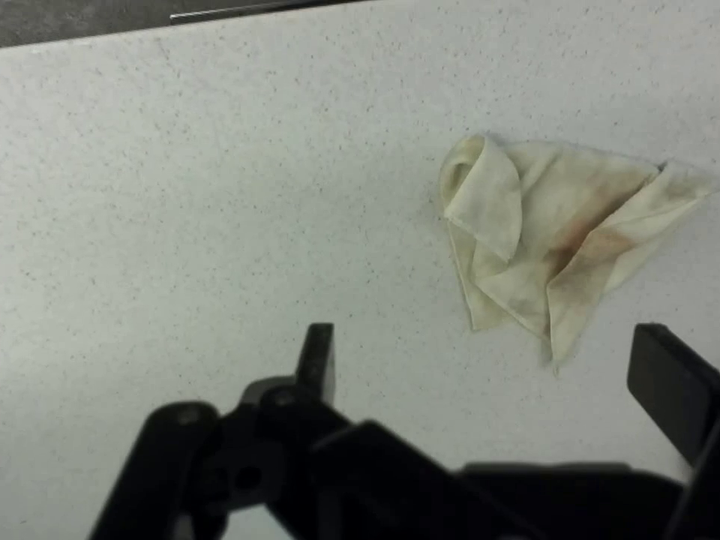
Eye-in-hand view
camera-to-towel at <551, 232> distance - 47.7 cm
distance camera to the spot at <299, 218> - 45.7 cm
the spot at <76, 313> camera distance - 47.7 cm
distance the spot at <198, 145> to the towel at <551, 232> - 30.3 cm
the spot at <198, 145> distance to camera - 42.5 cm
